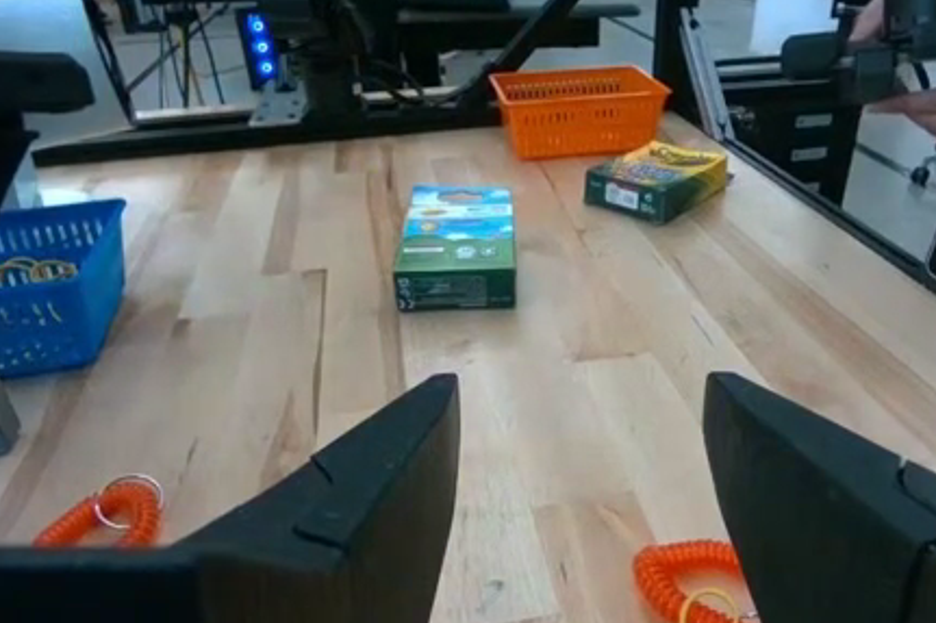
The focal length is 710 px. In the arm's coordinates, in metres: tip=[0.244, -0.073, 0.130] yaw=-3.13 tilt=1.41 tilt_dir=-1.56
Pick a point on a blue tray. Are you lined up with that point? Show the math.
Blue tray: at (42, 322)
Going straight down, the gripper lands: below the picture
Offset right in the picture ≈ -0.260 m
Offset up in the picture ≈ 0.212 m
Picture right, in the arm's axes = (cos(yaw), sin(yaw)) = (cos(-3.13), sin(-3.13)) = (-1.000, -0.012)
Picture up, in the arm's axes = (-sin(yaw), cos(yaw)) = (0.012, -1.000)
Move = offset right × picture right + offset up × picture up = -0.260 × (-1.000, -0.012) + 0.212 × (0.012, -1.000) = (0.263, -0.209) m
Goal = tip + move = (0.244, -0.073) + (0.263, -0.209) = (0.507, -0.282) m
Length of the move = √(0.263² + (-0.209)²) = 0.336 m
Lined up (within 0.02 m)? 0.336 ≥ 0.02, so no
